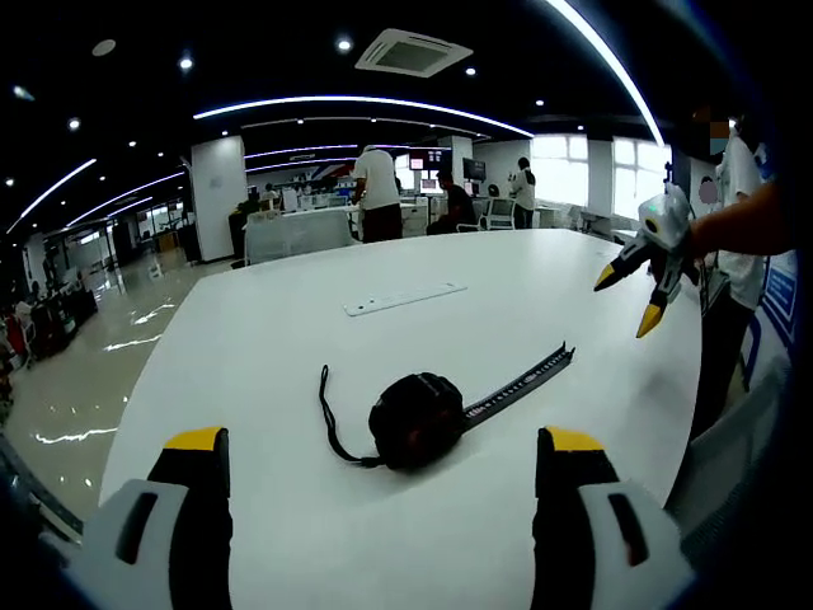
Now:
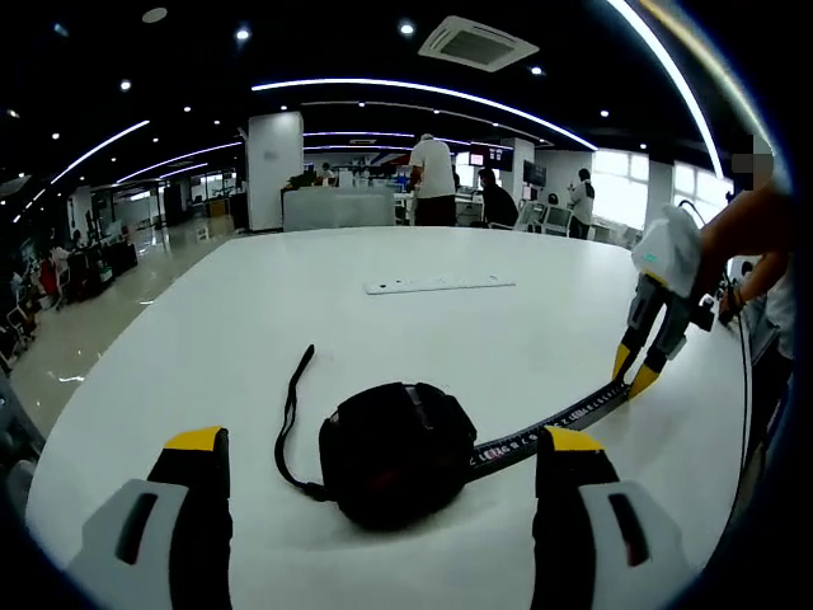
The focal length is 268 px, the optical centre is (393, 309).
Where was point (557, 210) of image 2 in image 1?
[500, 201]
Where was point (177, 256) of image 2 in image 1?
[133, 297]
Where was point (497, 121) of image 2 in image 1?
[434, 122]
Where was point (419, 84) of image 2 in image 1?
[357, 96]
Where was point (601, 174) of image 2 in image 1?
[540, 159]
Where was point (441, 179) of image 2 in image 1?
[385, 188]
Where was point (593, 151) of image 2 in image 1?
[531, 138]
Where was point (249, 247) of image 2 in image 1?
[223, 284]
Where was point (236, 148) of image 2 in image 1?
[180, 178]
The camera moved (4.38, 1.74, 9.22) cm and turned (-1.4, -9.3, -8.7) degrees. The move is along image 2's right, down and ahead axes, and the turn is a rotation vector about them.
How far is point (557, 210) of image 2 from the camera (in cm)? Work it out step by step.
In image 1: (500, 201)
Lens distortion: too large to triangulate
Depth: about 311.4 cm
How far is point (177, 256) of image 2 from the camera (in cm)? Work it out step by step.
In image 1: (133, 297)
Lens distortion: too large to triangulate
Depth: about 334.6 cm
